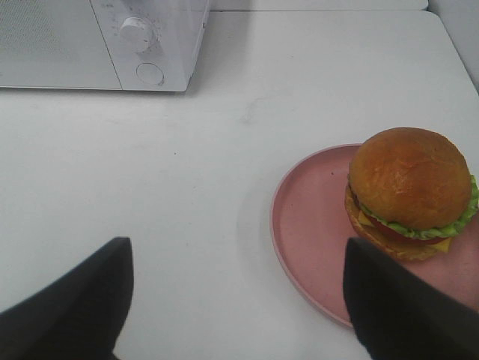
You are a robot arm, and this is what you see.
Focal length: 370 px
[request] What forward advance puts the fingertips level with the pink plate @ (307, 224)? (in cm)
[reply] 23.8 centimetres
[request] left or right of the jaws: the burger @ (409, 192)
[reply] right
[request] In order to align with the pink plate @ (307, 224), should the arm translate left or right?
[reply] right
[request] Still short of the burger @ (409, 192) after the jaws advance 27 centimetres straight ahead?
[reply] no
